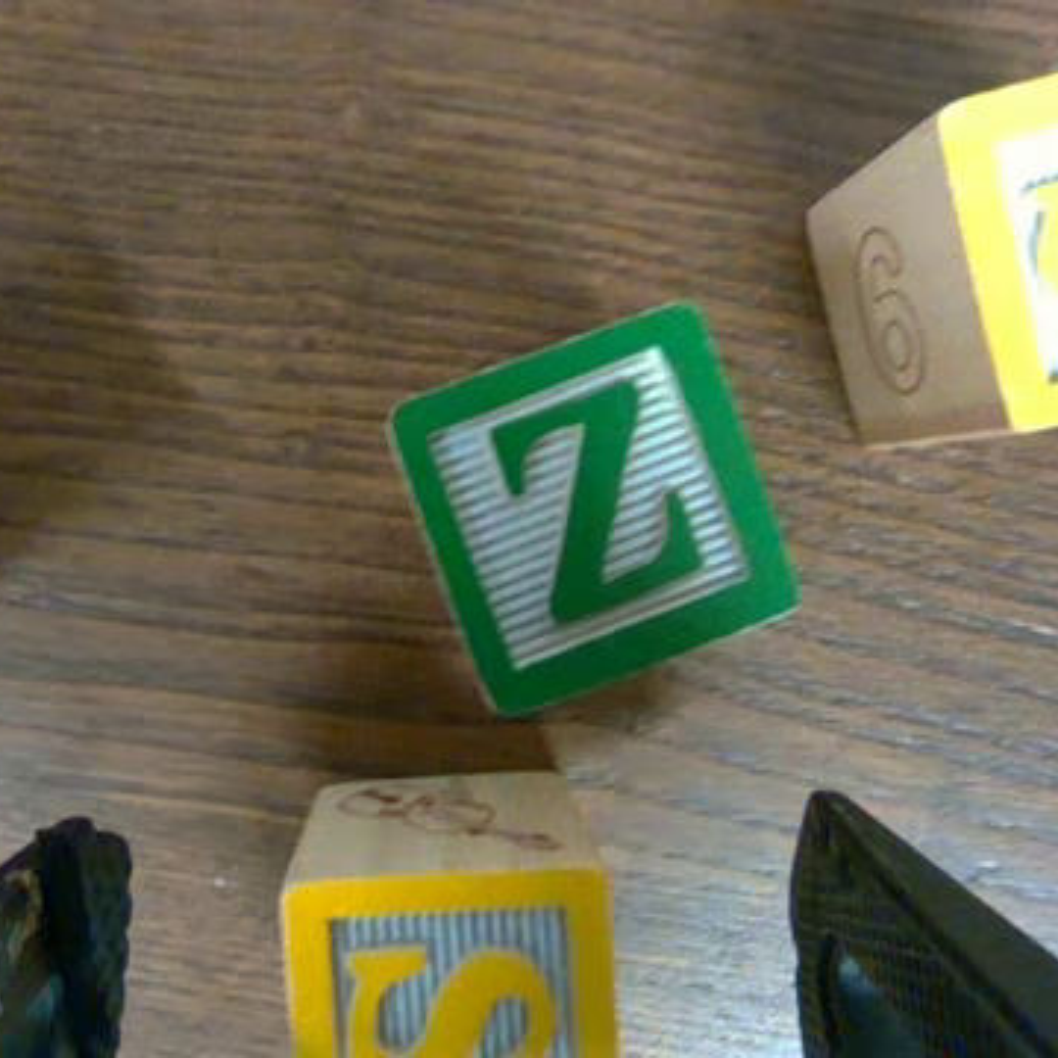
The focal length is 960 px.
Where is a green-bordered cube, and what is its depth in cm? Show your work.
Location: (606, 545)
Edges: (536, 353), (650, 665)
Size in the image = √((650 - 536)² + (665 - 353)²) = 332 px
Real size ≈ 3.0 cm
Distance = focal length × real size / size in the image = 960 × 3.0 / 332 = 8.7 cm
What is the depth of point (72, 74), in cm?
11.9
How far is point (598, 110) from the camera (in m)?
0.12
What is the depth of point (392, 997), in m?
0.09
